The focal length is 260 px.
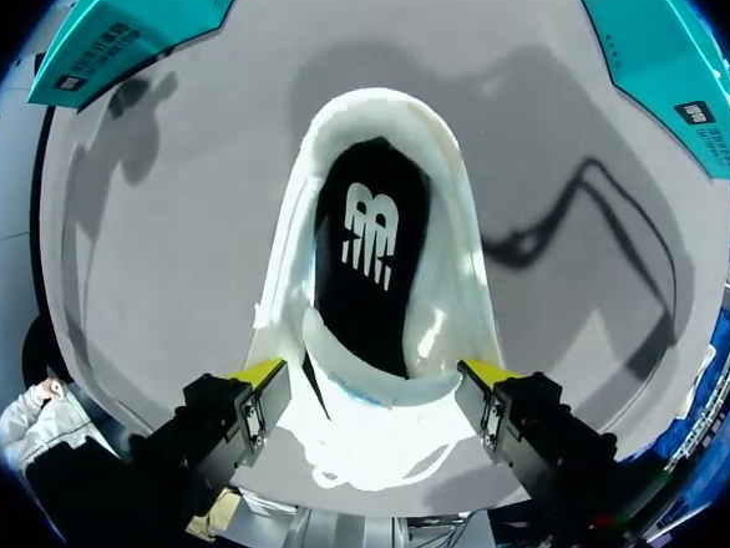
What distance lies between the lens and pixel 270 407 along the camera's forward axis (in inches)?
3.44

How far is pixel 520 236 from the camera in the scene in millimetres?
174

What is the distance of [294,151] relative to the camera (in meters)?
0.174

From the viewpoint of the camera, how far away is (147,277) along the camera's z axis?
8.30 inches

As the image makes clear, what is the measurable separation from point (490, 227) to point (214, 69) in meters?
0.279

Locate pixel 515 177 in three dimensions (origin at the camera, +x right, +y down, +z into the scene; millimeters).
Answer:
(111, -72, 165)

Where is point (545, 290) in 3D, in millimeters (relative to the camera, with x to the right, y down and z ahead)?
(148, 15, 181)

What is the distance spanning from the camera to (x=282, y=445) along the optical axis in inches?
9.52

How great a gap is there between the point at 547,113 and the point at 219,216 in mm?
283

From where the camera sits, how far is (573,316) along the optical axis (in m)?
0.184

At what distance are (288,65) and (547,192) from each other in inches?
9.07

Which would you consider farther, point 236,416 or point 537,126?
point 537,126

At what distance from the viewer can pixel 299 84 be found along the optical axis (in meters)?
0.161

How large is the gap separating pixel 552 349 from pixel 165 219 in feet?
1.255

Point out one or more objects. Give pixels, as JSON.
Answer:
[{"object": "insole", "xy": [370, 262]}]

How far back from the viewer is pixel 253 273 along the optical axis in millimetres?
198

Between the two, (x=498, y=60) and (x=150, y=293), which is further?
(x=150, y=293)
